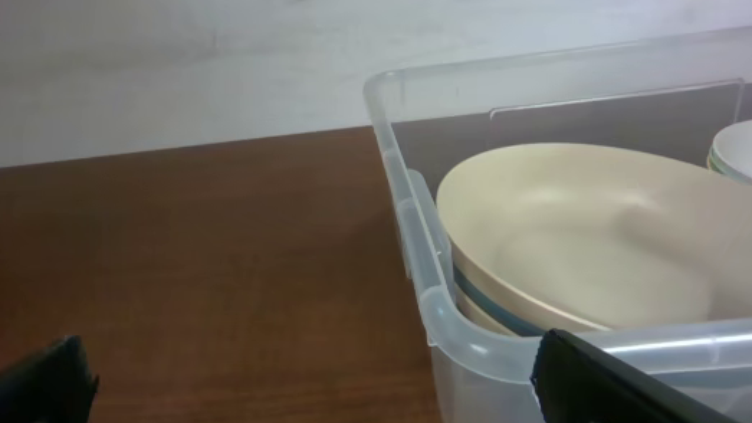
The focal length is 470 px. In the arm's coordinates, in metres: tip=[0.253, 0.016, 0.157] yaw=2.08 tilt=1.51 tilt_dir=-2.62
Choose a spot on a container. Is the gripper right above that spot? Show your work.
Container: at (647, 97)
Spot straight below the gripper: below the image
Error right in the image ≈ 0.250 m
Error up in the image ≈ 0.289 m
Image right, in the arm's axes = (cos(yaw), sin(yaw)) = (cos(2.08), sin(2.08)) = (-0.487, 0.873)
Image up, in the arm's axes = (-sin(yaw), cos(yaw)) = (-0.873, -0.487)
Move = error right × image right + error up × image up = 0.250 × (-0.487, 0.873) + 0.289 × (-0.873, -0.487) = (-0.374, 0.078) m
Goal = tip + move = (0.253, 0.016) + (-0.374, 0.078) = (-0.121, 0.094) m
Distance to move = √((-0.374)² + 0.078²) = 0.382 m
Lined up (within 0.02 m)? 0.382 ≥ 0.02, so no
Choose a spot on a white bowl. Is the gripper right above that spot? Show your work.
White bowl: at (611, 239)
Spot straight below the gripper: below the image
Error right in the image ≈ 0.189 m
Error up in the image ≈ 0.200 m
Image right, in the arm's axes = (cos(yaw), sin(yaw)) = (cos(2.08), sin(2.08)) = (-0.487, 0.873)
Image up, in the arm's axes = (-sin(yaw), cos(yaw)) = (-0.873, -0.487)
Move = error right × image right + error up × image up = 0.189 × (-0.487, 0.873) + 0.200 × (-0.873, -0.487) = (-0.267, 0.068) m
Goal = tip + move = (0.253, 0.016) + (-0.267, 0.068) = (-0.014, 0.084) m
Distance to move = √((-0.267)² + 0.068²) = 0.276 m
Lined up (within 0.02 m)? 0.276 ≥ 0.02, so no
